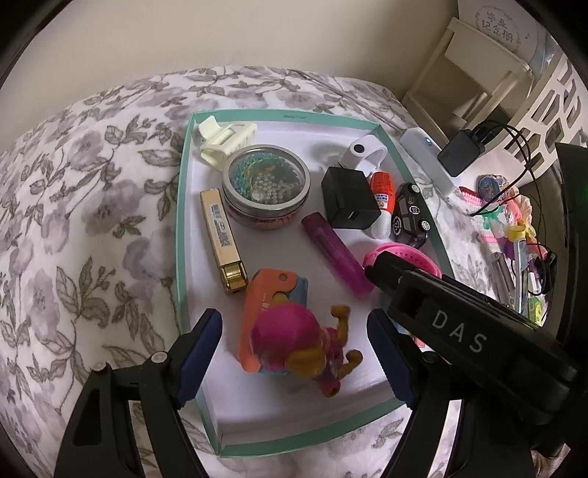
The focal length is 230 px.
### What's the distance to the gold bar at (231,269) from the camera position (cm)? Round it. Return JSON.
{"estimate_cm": 15}

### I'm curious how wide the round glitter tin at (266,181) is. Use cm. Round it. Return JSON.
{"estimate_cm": 6}

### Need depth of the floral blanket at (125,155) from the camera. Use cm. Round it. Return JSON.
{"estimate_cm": 18}

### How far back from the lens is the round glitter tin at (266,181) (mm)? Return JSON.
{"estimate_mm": 170}

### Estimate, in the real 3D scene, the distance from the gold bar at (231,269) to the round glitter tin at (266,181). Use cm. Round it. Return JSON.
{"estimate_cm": 7}

